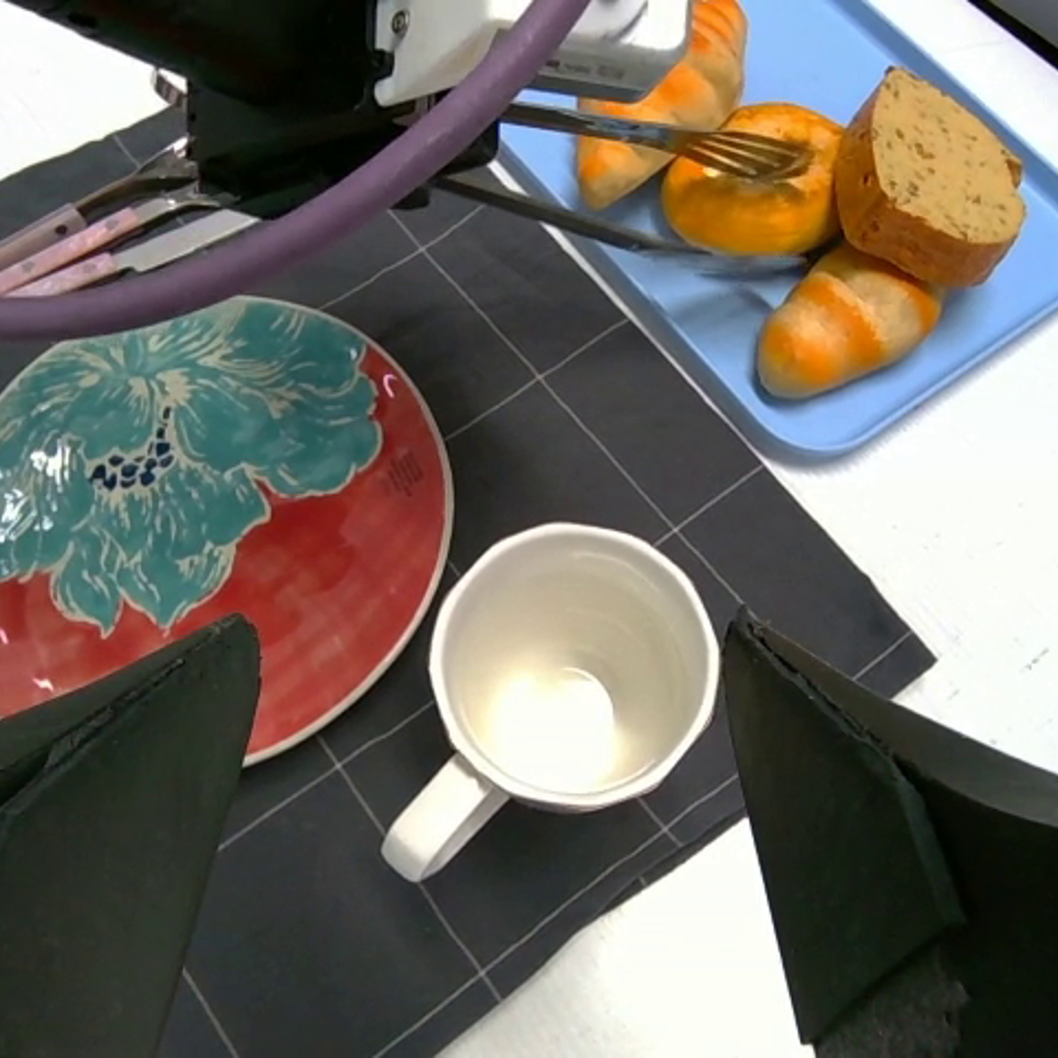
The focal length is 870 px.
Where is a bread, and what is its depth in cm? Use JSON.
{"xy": [931, 203], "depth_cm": 36.2}
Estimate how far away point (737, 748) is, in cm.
14.4
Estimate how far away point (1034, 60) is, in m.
0.480
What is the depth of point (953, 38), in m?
0.486
